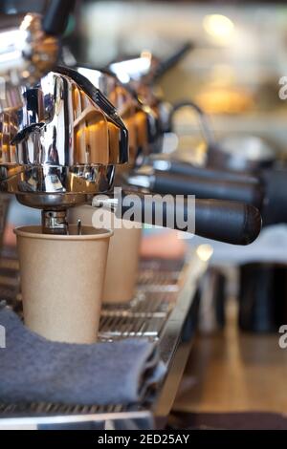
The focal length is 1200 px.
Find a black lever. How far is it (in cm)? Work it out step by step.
Position in the image: (204, 217)
Edges: (116, 209), (259, 226)
Span in the image = √((259 − 116)² + (226 − 209)²) = 144 px
True span ≈ 11.6 cm
Distance from the camera = focal length × true span / span in the image = 1200 × 11.6 / 144 = 96.7 cm
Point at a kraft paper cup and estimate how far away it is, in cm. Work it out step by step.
Position in the image: (62, 281)
Edges: (60, 235), (66, 341)
Span in the image = √((66 − 60)² + (341 − 235)²) = 106 px
True span ≈ 8.8 cm
Distance from the camera = focal length × true span / span in the image = 1200 × 8.8 / 106 = 99.6 cm
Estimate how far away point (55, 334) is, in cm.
99.9
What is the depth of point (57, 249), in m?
0.975
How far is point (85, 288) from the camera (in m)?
0.994
